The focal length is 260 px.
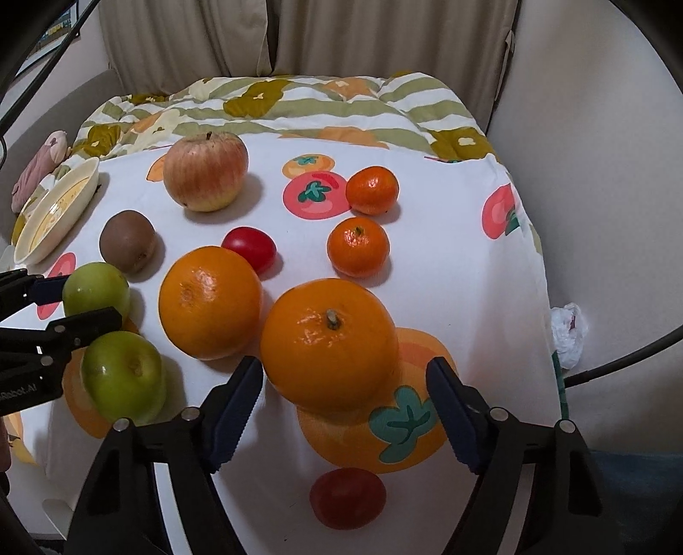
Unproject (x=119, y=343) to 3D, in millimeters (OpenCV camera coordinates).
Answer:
(-112, 26, 94)

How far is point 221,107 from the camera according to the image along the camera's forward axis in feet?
2.26

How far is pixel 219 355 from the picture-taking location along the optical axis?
11.3 cm

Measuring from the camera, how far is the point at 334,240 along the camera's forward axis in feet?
0.49

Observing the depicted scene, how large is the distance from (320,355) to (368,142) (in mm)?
582

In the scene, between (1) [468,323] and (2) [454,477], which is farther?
(1) [468,323]

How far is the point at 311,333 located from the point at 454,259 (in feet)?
0.41

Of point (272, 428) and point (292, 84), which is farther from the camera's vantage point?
point (292, 84)

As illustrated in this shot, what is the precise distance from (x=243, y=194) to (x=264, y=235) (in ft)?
0.26

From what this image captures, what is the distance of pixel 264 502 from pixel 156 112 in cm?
145.6

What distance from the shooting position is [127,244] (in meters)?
0.14

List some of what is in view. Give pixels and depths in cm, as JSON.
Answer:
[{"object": "orange", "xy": [329, 342], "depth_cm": 9.4}]

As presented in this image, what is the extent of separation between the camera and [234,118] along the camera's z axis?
65.8 cm

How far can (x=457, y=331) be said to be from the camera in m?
0.15

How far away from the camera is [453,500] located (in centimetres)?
9.7

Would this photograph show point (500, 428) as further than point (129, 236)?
No

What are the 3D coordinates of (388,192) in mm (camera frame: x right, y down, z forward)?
(32, -69, 170)

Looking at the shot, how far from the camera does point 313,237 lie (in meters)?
0.18
